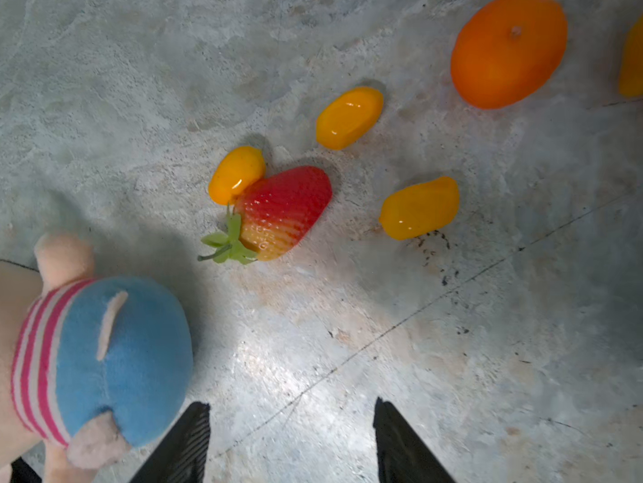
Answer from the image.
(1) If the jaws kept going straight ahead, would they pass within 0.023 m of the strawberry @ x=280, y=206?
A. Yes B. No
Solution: B
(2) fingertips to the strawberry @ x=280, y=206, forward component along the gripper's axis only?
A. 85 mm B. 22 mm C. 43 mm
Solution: A
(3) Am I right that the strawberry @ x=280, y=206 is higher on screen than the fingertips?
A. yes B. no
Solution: A
